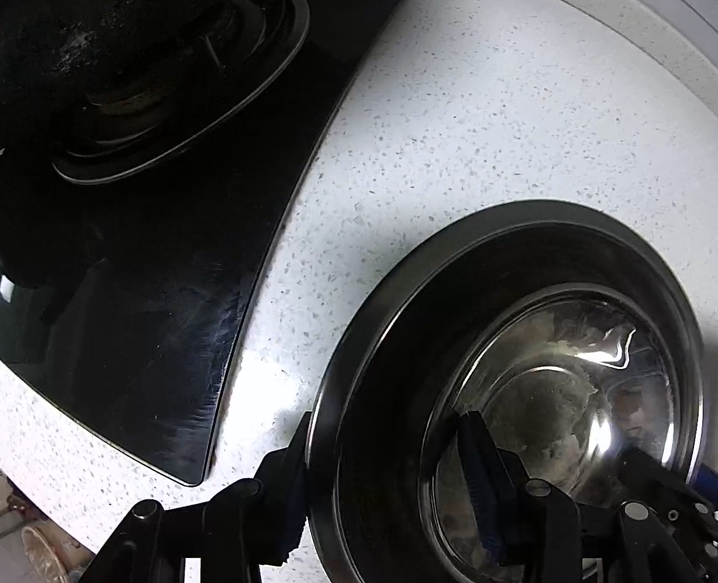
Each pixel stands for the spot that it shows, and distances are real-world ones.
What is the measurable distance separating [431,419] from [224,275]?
97 millimetres

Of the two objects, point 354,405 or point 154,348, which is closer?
point 354,405

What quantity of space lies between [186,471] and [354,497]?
83 millimetres

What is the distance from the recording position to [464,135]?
142mm

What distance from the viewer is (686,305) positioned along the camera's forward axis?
0.334 ft

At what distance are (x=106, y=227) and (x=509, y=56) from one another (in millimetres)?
227

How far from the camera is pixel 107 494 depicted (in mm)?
129

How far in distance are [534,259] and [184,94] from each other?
0.588ft

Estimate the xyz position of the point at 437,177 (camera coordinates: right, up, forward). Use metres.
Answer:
(0.032, 0.049, 0.140)

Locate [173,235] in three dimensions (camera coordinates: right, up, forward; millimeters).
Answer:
(-82, 27, 139)

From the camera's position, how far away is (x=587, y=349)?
12.7cm

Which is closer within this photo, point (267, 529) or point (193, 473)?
point (267, 529)

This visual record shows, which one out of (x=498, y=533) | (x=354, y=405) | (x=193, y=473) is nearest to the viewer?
(x=498, y=533)

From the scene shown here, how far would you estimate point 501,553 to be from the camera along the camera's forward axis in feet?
0.191

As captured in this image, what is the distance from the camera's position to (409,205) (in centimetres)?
13.9

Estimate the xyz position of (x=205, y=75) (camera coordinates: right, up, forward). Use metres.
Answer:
(-0.081, 0.114, 0.145)

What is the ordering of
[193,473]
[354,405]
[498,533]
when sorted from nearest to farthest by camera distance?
1. [498,533]
2. [354,405]
3. [193,473]

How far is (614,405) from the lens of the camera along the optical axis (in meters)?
0.123

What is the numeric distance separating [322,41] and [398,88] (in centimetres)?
5.3

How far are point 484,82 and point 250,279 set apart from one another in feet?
0.476

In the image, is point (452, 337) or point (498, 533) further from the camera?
point (452, 337)

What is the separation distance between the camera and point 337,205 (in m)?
0.140

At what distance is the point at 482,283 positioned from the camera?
0.111 m
